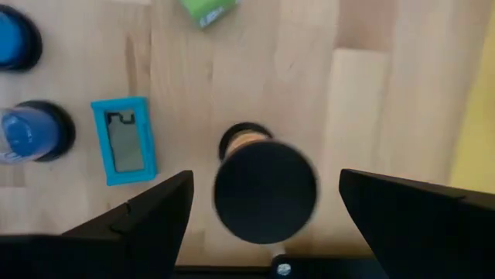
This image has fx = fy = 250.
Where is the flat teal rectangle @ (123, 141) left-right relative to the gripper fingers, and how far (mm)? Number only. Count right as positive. -101
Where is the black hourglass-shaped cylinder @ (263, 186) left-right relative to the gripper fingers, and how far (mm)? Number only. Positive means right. -4
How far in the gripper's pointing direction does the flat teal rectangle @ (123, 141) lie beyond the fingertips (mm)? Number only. 73
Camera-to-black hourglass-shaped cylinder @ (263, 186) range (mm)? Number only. 99
